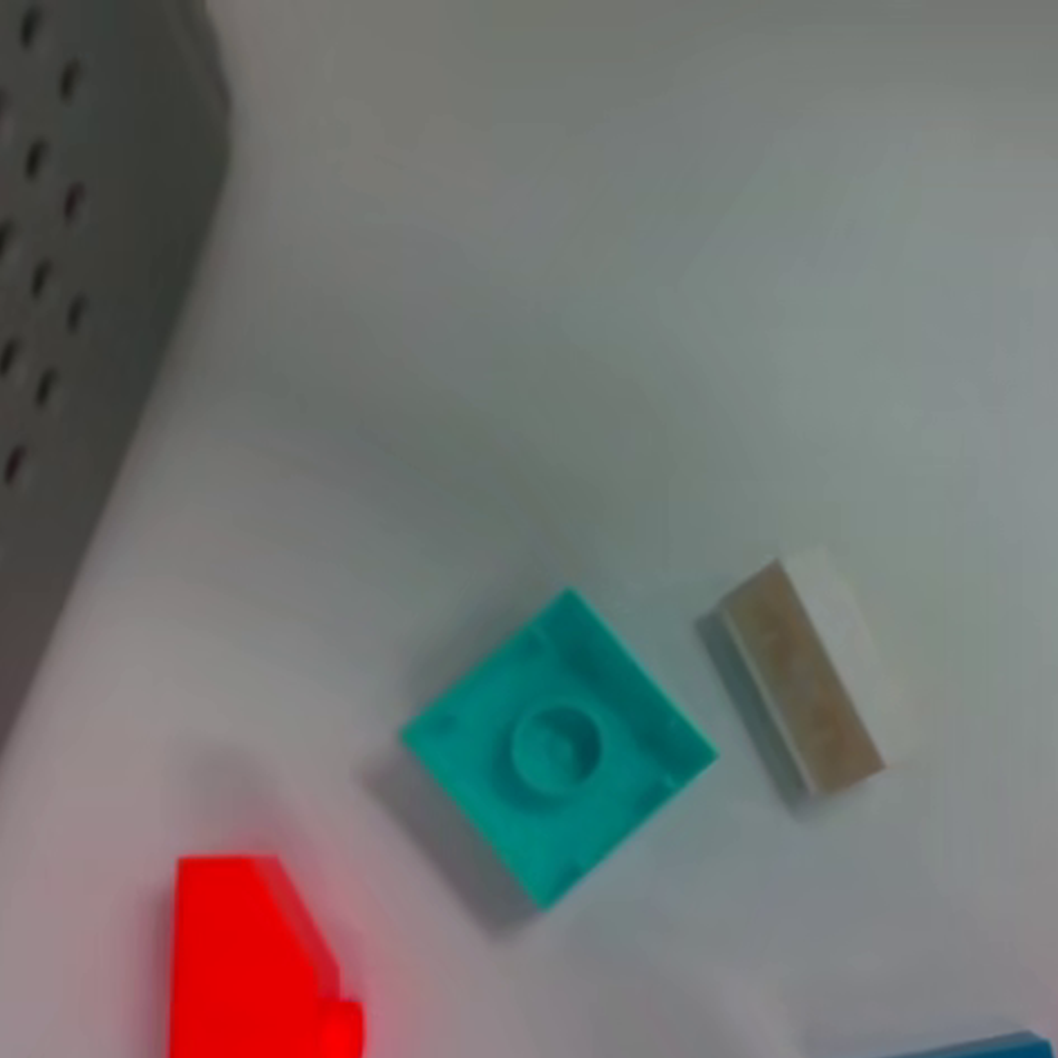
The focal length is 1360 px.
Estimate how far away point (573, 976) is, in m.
0.190
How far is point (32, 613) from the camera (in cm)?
18.1
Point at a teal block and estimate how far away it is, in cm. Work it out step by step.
Position in the image: (558, 748)
Opposite edges: (472, 821), (642, 672)
Size in pixels = √((642 - 472)² + (821 - 672)²) = 226 px
Real size ≈ 3.1 cm
Distance from the camera = focal length × real size / size in pixels = 1360 × 3.1 / 226 = 18.7 cm
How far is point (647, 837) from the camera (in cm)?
19.3
